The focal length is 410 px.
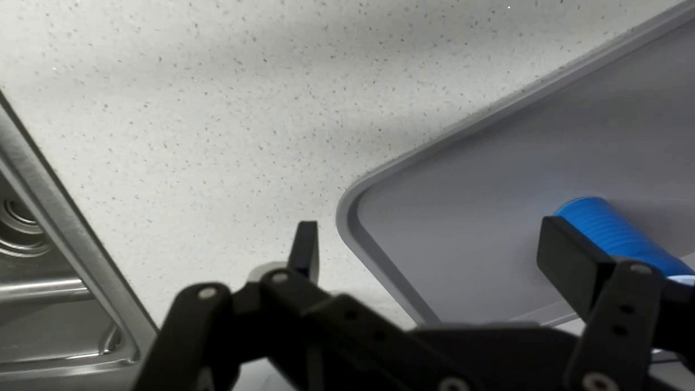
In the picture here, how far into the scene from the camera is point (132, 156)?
0.358 metres

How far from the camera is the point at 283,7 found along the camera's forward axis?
11.26 inches

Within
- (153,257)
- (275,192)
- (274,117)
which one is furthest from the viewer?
(153,257)

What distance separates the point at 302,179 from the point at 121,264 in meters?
0.222

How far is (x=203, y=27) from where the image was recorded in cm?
29.4

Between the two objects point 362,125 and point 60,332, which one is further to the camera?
point 60,332

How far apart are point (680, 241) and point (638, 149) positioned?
0.140 meters

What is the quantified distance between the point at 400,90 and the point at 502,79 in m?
0.079

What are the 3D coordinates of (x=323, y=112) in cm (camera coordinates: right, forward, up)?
(-1.9, 33.3, 6.7)

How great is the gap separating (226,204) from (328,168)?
4.11 inches

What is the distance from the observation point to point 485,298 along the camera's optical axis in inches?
18.50

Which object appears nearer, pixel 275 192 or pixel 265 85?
pixel 265 85

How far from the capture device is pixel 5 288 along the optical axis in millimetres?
627

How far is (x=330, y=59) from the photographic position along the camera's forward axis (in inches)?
12.11

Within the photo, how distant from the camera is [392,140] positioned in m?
0.349

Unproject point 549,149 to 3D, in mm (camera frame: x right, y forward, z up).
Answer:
(174, 354, 40)

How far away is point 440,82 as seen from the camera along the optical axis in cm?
31.9

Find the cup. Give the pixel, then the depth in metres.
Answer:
(607,227), 0.347 metres
